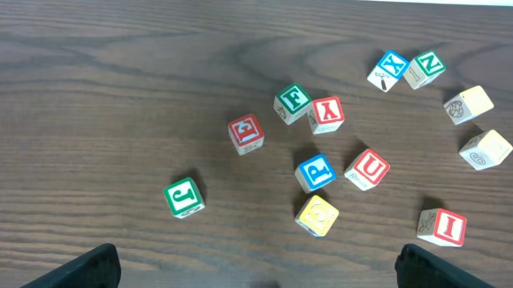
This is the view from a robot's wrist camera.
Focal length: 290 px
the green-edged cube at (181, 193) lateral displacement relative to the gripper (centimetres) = 7.3 left
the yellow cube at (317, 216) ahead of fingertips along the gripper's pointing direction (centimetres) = 15.9
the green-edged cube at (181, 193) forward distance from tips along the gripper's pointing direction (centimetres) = 16.9
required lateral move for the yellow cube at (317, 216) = right
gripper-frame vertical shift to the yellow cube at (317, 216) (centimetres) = 10.3 down
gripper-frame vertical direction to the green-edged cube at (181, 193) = down
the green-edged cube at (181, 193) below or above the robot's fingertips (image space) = above
